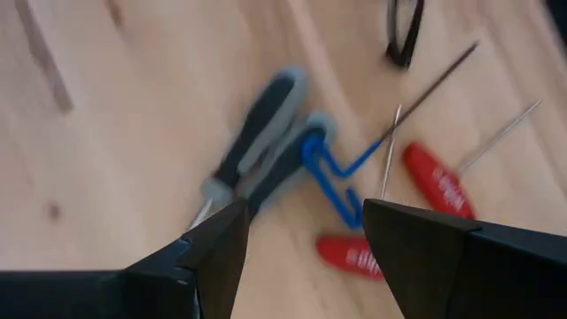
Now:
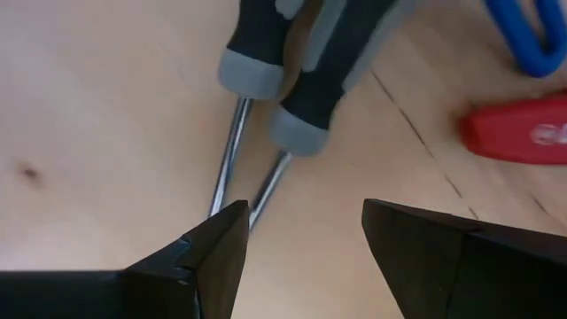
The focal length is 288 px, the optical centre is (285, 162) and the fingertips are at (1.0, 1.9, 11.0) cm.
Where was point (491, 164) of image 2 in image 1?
[332, 269]
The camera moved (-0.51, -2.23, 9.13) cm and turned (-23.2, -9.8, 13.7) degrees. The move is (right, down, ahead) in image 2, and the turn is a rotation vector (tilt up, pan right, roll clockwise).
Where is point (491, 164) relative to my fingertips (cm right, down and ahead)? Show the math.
Match in image 1: (332, 269)
Lens distortion: small
Corrected for the turn = (332, 269) rotated by (23.2, 9.8, -13.7) degrees = (391, 131)
Parallax in x = 391 - 491 = -100 px
Pixels from centre = 391 - 285 = 106 px
Depth = (focal length * move right - pixels from centre * move ahead) / parallax = (288 * (-0.51) - 106 * 9.13) / (-100) = (-146.88 - 967.78) / (-100) = -1114.66 / (-100) = 11.1 cm
Right of the camera = (x - centre x) * depth / focal length = (491 - 285) * 11.1 / 288 = 7.9 cm
Down from the camera = (y - centre y) * depth / focal length = (164 - 162) * 11.1 / 288 = 0.1 cm
Offset = (right, down, depth) - fingertips = (7.9, 0.1, 11.1) - (1.0, 1.9, 11.0) = (6.9, -1.8, 0.1) cm
Between the fingers? no
